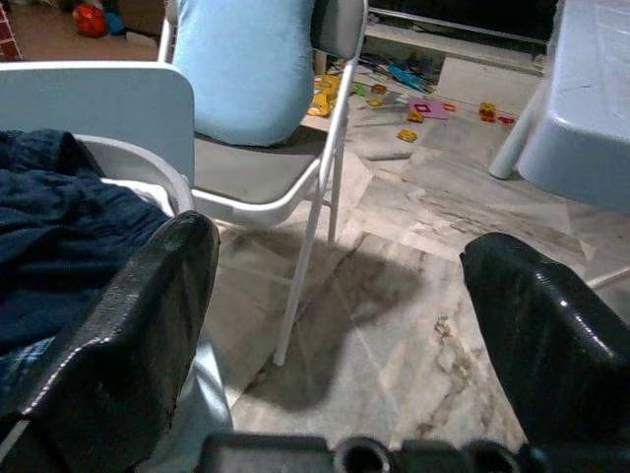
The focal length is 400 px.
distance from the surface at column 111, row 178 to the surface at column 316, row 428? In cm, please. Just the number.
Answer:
62.4
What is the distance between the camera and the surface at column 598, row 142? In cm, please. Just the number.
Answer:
21.0
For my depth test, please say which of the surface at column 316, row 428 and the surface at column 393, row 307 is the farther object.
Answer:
surface at column 393, row 307
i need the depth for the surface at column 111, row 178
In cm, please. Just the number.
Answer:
43.6
